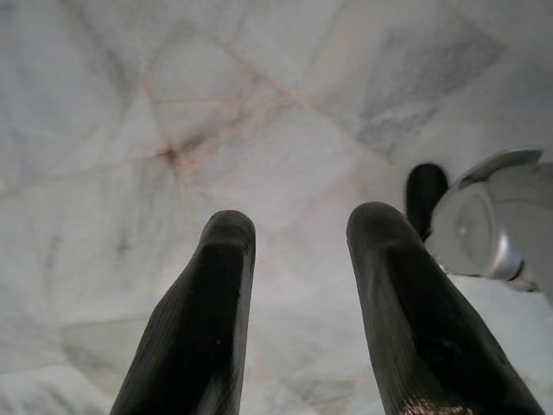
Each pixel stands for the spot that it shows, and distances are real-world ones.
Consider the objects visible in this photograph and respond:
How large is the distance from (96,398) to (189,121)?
26.41 inches

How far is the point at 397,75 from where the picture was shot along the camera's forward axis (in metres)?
0.582

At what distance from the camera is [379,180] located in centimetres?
60.9

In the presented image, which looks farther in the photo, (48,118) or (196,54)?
(48,118)

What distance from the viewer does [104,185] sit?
0.715m

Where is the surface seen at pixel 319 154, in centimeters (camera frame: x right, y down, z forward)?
(7.1, -9.4, 62.1)

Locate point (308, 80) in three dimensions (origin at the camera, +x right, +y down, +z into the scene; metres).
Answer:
(0.052, -0.219, 0.608)

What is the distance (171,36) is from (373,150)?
41.9 centimetres

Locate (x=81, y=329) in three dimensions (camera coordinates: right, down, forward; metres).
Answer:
(-0.449, 0.278, 0.800)

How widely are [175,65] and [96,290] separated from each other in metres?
0.504

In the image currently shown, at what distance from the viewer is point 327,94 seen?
60.5 cm

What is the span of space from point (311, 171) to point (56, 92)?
1.844 feet

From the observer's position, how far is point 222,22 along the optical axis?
2.039 ft

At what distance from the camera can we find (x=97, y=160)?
713 mm

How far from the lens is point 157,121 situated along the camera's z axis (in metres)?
0.666

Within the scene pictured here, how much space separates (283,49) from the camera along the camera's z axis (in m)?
0.609

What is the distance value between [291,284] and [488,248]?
453 millimetres

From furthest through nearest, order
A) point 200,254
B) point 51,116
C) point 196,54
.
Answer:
point 51,116 > point 196,54 > point 200,254

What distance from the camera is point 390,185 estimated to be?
608mm

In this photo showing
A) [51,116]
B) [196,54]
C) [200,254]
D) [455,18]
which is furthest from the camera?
[51,116]

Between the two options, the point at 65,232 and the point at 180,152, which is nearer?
the point at 180,152

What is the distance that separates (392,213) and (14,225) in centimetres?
95.4

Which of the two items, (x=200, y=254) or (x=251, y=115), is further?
(x=251, y=115)
